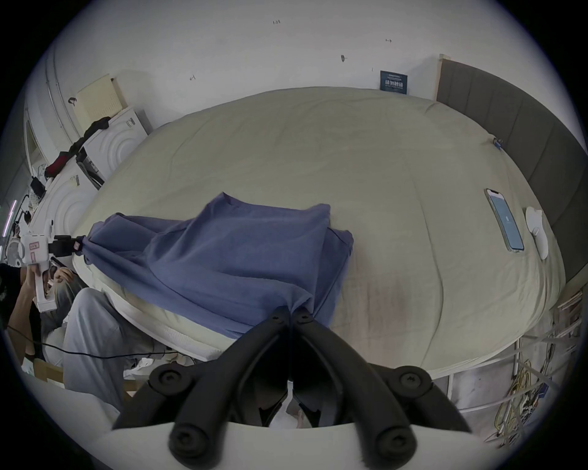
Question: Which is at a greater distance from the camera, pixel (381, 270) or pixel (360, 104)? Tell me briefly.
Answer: Probably pixel (360, 104).

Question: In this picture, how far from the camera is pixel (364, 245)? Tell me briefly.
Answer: Around 7.5 inches.

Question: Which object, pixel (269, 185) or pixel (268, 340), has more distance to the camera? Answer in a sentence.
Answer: Pixel (269, 185), it's more distant.

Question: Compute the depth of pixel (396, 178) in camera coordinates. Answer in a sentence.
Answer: I'd say 9.6 inches.

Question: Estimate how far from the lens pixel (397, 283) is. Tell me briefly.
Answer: Close to 6.4 inches.

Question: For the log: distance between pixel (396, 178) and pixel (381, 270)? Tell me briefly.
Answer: Straight line: 6.5 inches.

